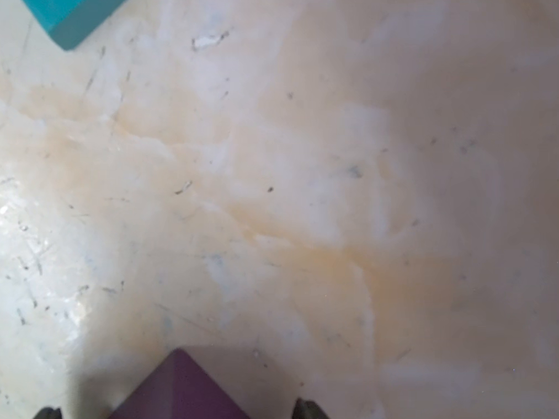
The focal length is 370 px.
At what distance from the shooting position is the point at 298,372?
105 millimetres

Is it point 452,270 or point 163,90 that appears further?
point 452,270

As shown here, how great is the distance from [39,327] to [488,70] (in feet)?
0.415

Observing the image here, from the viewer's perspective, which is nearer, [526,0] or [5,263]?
[5,263]

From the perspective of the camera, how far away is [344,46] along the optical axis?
0.314 feet

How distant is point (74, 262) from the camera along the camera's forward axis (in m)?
0.087

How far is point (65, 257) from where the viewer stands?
86 millimetres

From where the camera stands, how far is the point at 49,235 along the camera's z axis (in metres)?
0.084

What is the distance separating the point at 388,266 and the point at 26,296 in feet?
0.312

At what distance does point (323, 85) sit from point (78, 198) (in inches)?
2.59

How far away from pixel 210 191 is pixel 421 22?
0.061 meters

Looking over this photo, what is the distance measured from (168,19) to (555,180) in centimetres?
10.0

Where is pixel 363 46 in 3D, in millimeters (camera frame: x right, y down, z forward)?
(18, -36, 97)

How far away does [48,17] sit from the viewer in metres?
0.066

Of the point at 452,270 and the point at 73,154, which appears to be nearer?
the point at 73,154

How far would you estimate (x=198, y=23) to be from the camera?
0.087 meters

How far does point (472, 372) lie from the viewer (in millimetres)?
115

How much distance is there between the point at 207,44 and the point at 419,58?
50mm

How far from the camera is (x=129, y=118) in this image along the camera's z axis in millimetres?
86

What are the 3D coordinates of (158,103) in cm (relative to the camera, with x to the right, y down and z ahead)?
(-3.0, -2.4, 8.7)

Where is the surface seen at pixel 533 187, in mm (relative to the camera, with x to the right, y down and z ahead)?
(58, -5, 111)
